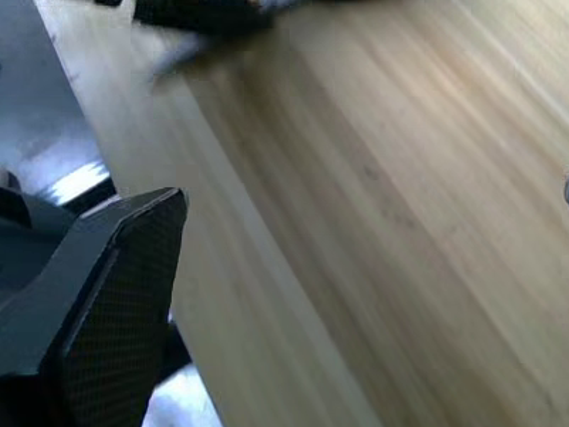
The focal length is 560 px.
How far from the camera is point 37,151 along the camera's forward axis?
1.178m

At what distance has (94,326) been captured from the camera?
6.8cm

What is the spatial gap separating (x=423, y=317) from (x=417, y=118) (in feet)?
0.291

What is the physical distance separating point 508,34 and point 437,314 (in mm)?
137

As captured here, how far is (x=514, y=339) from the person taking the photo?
0.212m

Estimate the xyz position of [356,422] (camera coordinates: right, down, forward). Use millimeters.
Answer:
(27, 79, 217)

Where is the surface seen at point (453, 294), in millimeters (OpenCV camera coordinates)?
(67, 32, 222)

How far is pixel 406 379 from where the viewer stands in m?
0.217

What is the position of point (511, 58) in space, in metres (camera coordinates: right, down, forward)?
(0.105, -0.072, 0.248)

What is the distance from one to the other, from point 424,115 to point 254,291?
10.9 cm

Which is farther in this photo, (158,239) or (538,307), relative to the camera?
(538,307)

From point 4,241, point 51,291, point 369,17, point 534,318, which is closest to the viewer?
point 51,291

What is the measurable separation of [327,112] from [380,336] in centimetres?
10.5

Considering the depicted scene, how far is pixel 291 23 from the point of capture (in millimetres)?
284

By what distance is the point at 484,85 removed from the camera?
247 mm

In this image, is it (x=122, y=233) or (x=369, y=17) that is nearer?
(x=122, y=233)

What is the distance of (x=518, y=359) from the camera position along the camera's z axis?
21.0cm

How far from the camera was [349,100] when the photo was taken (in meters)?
0.261

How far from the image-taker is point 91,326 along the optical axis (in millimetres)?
68

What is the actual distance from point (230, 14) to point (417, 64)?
0.101 m

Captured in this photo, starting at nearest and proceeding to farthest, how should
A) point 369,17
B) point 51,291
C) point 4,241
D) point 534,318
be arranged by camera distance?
point 51,291 < point 534,318 < point 369,17 < point 4,241

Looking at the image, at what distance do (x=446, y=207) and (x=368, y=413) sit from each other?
8.8 cm
